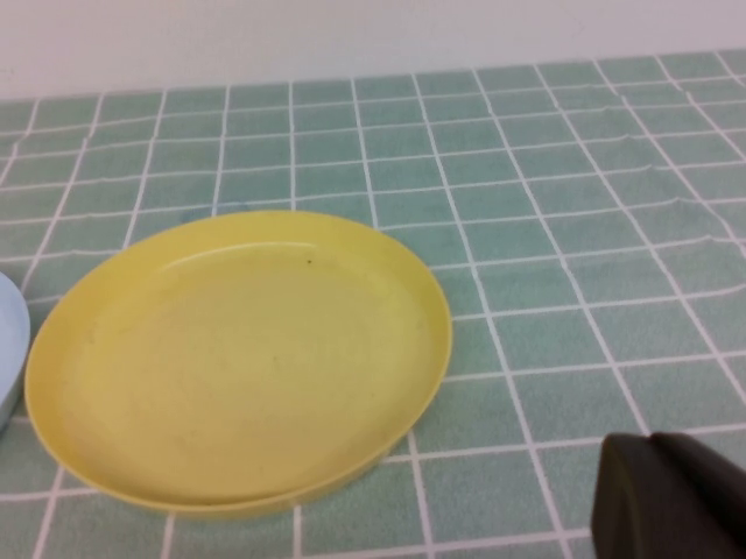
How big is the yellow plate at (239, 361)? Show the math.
Physical size ≈ 18.6 cm
Edge pixels: (28, 407), (450, 323)
Size in the image = √((450 - 28)² + (407 - 323)²) = 430 px
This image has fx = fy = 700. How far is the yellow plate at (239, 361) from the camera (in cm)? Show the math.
Depth = focal length × physical size / size in the image = 700 × 18.6 / 430 = 30.3 cm
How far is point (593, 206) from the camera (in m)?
0.425
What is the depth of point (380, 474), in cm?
28.3
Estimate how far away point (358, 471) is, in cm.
26.6
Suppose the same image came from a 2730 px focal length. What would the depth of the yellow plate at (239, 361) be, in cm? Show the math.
Depth = focal length × physical size / size in the image = 2730 × 18.6 / 430 = 118.1 cm
